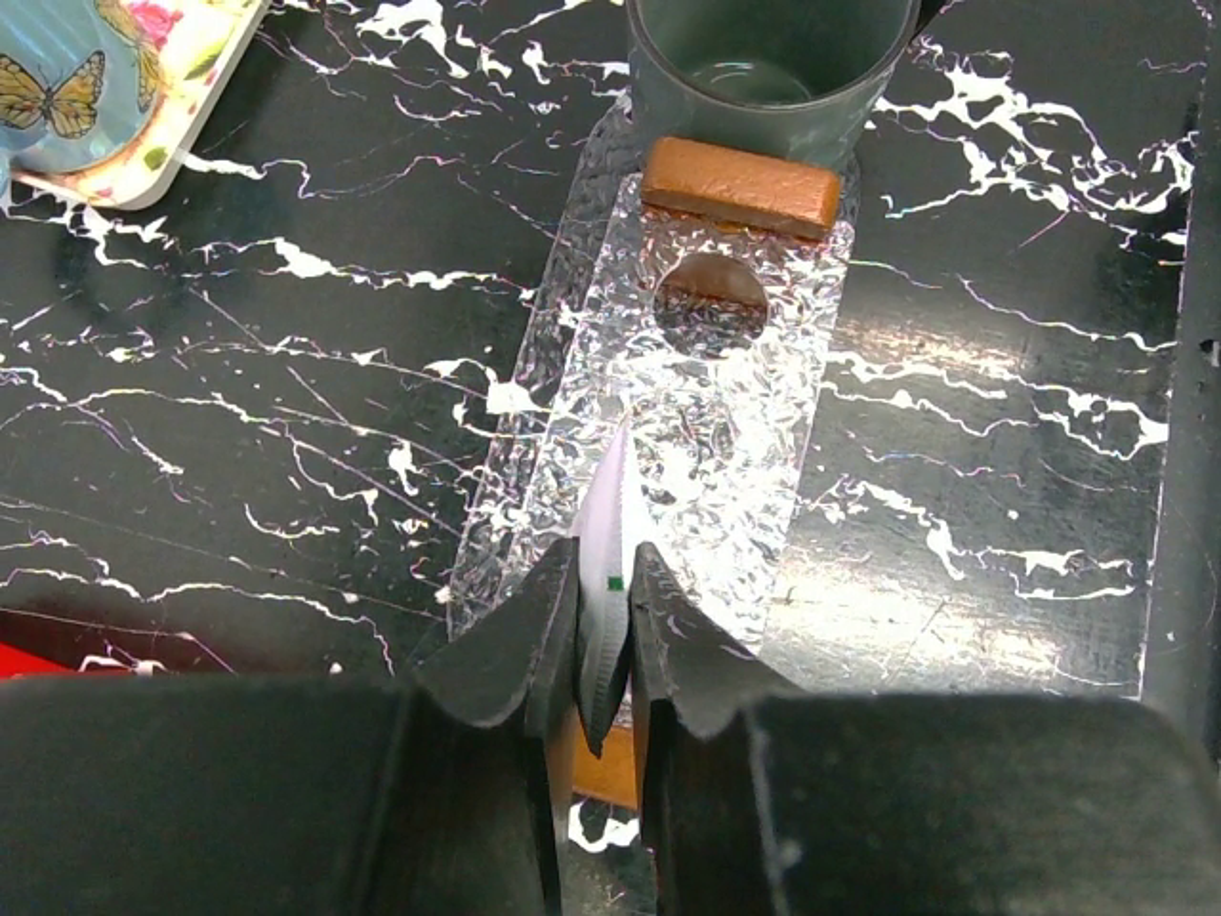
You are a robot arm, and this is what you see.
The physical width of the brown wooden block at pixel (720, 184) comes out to 2.0 cm.
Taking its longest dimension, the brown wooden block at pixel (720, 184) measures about 5.8 cm.
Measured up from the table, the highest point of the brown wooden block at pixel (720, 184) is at 8.4 cm.
